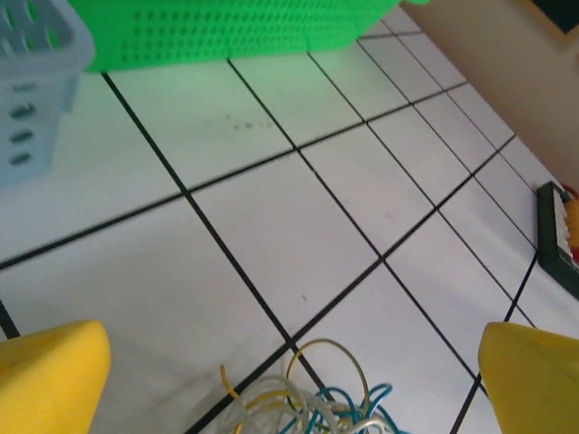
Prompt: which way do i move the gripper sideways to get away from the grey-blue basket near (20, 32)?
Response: right

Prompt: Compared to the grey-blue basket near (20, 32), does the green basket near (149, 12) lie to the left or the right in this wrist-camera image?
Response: right

